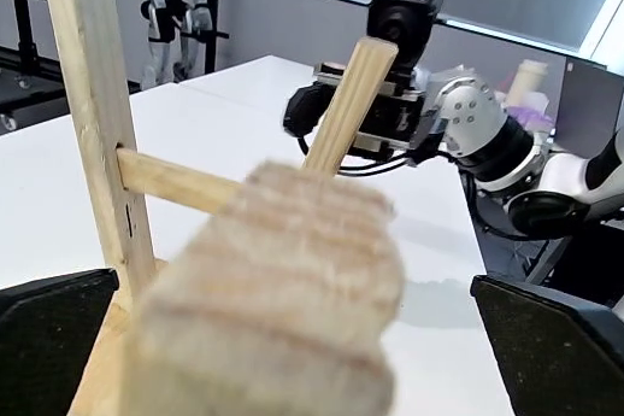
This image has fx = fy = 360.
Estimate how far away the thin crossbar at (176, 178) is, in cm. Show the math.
Real span ≈ 2.3 cm
Edge pixels: (170, 201), (180, 165)
Span in the image = √((180 - 170)² + (201 - 165)²) = 37 px
Depth = focal length × real span / span in the image = 360 × 2.3 / 37 = 22.4 cm
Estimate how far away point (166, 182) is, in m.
0.23
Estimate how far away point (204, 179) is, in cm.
21.8
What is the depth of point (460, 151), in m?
0.36
